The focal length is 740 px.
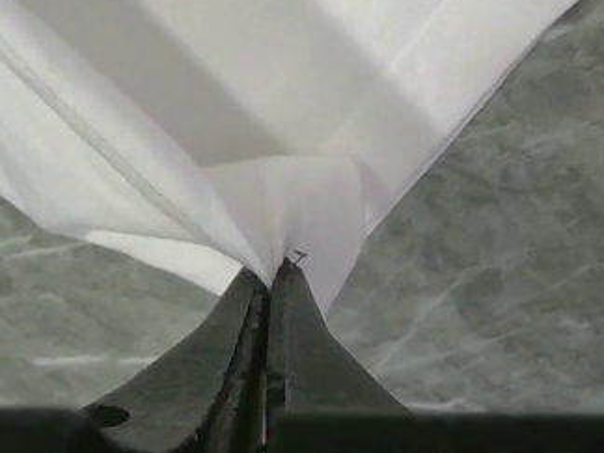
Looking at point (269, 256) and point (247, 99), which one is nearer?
point (269, 256)

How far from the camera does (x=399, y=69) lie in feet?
0.629

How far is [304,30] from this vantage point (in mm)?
188

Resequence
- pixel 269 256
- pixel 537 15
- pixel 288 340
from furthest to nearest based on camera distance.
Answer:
pixel 537 15, pixel 269 256, pixel 288 340

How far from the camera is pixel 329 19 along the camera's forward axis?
18.6 centimetres

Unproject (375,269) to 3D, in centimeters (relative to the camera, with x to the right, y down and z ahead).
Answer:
(2.3, 1.3, 22.6)

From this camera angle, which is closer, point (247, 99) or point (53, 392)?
point (247, 99)

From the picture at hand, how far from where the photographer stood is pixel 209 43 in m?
0.189

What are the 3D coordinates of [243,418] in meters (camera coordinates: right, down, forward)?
(-0.006, 0.019, 0.075)

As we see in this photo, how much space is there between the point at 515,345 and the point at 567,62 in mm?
96

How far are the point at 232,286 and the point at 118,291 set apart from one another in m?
0.112

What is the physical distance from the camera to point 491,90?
19.4cm

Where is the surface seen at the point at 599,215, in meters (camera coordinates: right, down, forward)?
(0.088, -0.003, 0.216)

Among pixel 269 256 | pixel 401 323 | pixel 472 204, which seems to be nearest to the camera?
pixel 269 256

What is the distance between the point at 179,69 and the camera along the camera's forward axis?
0.633 ft

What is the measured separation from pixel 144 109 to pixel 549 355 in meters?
0.152

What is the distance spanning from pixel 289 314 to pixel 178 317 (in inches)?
5.16

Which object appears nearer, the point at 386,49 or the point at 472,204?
the point at 386,49

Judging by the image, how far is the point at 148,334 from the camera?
241mm

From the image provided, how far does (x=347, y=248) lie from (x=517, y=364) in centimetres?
8.3

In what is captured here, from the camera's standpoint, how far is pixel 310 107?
0.651 feet

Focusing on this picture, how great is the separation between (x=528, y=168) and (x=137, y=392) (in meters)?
0.153

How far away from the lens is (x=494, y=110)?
199 millimetres
